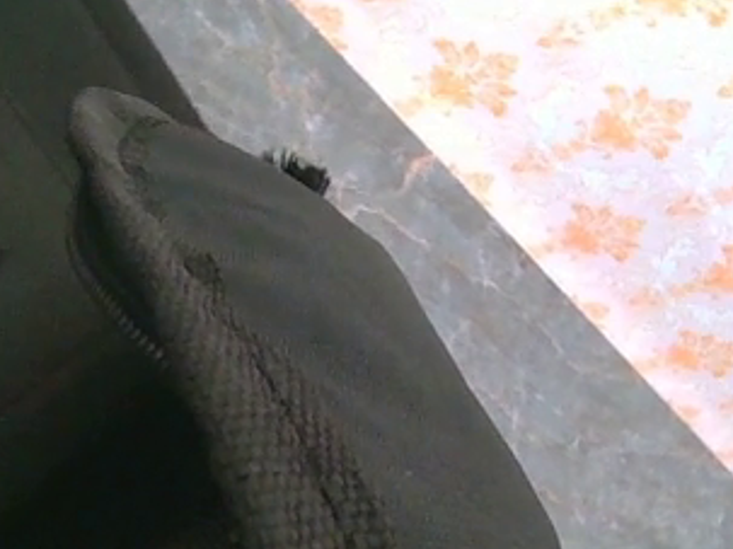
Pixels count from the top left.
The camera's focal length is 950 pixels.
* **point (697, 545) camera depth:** 0.696 m
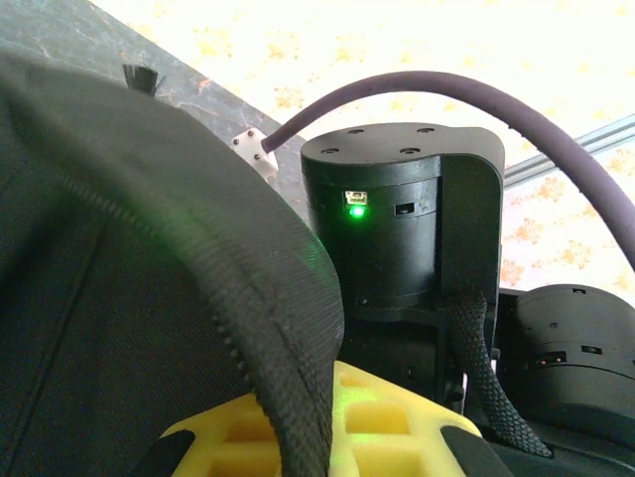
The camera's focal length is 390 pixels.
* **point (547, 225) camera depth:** 0.777 m
